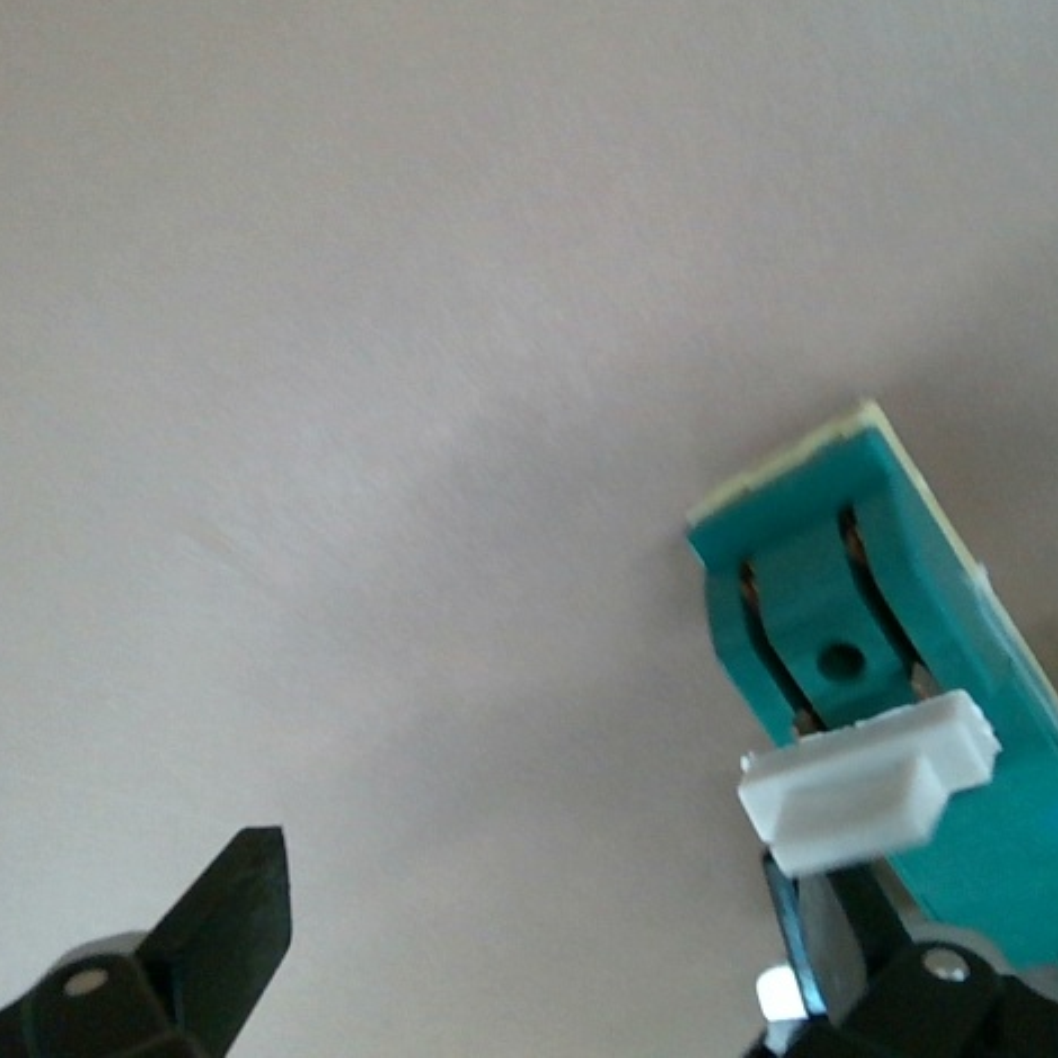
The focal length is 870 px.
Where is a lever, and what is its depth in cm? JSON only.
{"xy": [865, 795], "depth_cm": 13.8}
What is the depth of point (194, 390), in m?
0.23
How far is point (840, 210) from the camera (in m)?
0.17
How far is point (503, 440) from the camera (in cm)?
21.1
